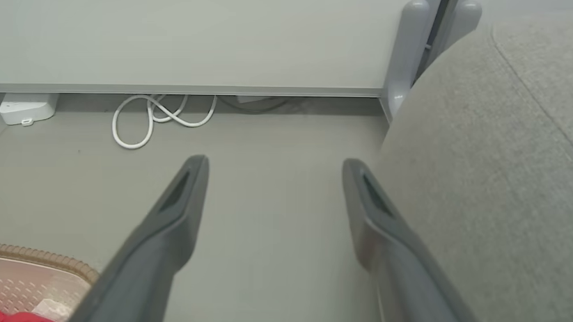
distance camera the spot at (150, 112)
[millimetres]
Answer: 663 millimetres
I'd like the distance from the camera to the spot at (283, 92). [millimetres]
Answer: 619 millimetres
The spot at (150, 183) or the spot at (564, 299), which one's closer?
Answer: The spot at (564, 299)
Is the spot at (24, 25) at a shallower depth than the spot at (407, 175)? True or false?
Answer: False
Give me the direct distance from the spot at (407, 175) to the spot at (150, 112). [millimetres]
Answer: 551 millimetres
